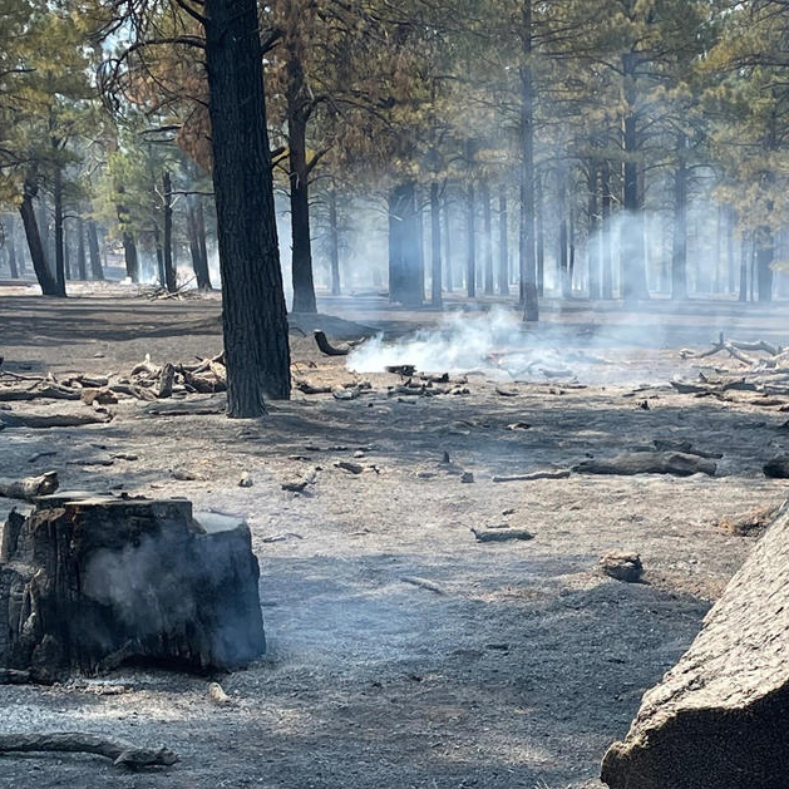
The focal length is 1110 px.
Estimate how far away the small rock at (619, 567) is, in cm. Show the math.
Endpoints: (599, 567), (644, 567)
True size ≈ 25.2 cm
Apparent size = 644 - 599 = 45 px
Depth = focal length * true size / apparent size = 1110 * 25.2 / 45 = 621.6 cm
